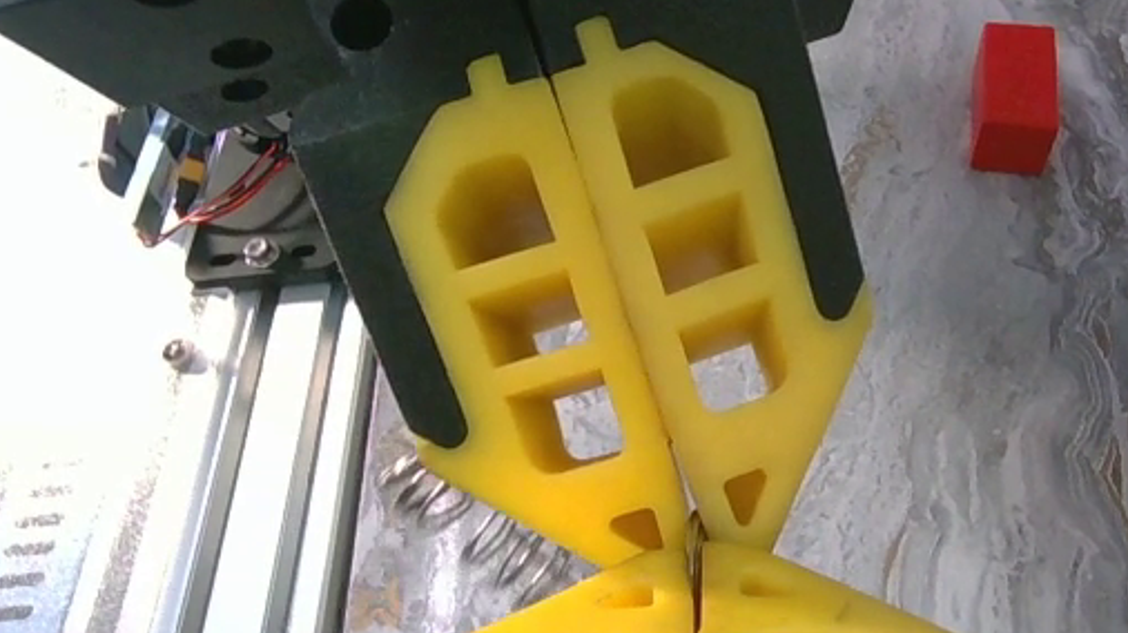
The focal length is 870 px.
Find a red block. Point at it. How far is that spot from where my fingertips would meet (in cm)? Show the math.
Where the fingertips would meet: pixel (697, 591), depth ~ 9.3 cm
Red block: pixel (1019, 72), depth ~ 35.5 cm
Ahead = object depth - fingertip depth = 35.5 - 9.3 = 26.2 cm
Right of the fingertips ~ 13.5 cm
Down from the fingertips ~ -11.3 cm
Distance = sqrt(ahead**2 + right**2 + down**2) = sqrt(26.2**2 + 13.5**2 + (-11.3)**2) = 31.6 cm
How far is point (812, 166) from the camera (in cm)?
9.3
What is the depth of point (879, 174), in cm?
37.0
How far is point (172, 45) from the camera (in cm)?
9.6
